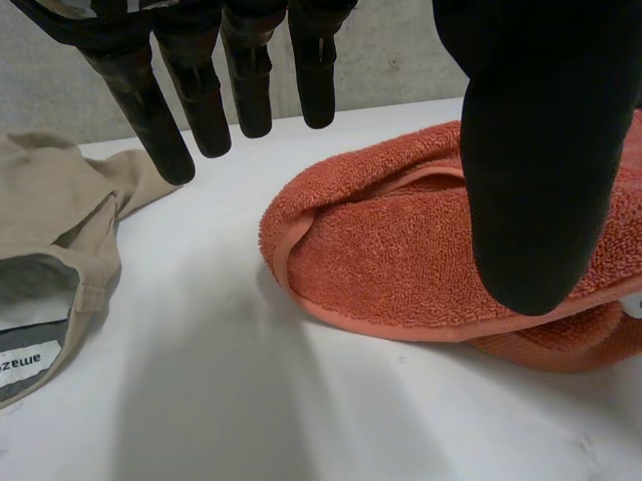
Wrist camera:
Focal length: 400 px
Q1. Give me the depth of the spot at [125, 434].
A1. 164 mm

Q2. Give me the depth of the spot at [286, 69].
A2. 681 mm

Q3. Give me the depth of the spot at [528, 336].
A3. 171 mm

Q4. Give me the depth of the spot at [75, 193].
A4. 298 mm

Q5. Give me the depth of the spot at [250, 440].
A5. 160 mm

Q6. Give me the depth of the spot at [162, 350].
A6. 207 mm

